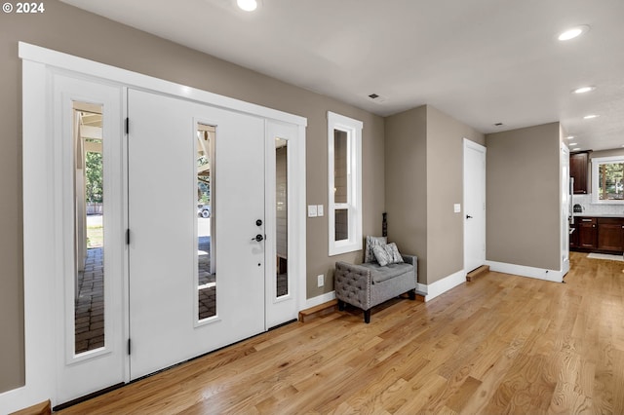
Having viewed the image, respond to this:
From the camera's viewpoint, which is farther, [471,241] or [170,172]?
[471,241]

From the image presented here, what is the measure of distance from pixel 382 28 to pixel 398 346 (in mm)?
2665

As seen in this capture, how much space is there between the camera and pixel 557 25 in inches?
76.5

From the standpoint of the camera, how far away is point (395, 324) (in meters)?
2.91

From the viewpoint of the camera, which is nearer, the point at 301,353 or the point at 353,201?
the point at 301,353

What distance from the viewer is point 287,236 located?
114 inches

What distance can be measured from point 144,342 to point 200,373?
0.48 meters

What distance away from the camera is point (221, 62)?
2416mm

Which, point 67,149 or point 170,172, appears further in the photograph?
point 170,172

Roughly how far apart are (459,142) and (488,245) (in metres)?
2.21

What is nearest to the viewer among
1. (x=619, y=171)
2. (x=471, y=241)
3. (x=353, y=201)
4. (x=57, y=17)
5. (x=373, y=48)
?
(x=57, y=17)

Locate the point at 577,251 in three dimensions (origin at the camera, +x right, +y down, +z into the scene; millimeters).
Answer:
(6530, 1090, 6613)

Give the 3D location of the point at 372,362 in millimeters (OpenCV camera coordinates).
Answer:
(503, 1285, 2223)

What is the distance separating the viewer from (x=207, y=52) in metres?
2.30

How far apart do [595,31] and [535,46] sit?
342mm

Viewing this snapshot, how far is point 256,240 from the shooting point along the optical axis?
263cm

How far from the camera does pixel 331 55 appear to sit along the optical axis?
2.35 m

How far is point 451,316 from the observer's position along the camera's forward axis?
3117mm

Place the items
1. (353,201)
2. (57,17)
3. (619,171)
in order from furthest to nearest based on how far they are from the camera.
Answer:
1. (619,171)
2. (353,201)
3. (57,17)

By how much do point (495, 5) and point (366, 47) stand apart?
0.89m

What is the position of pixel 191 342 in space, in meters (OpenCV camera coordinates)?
(-1.00, 1.12, 2.24)

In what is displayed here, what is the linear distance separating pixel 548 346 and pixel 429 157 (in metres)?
2.32

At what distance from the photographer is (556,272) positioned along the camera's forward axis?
430cm
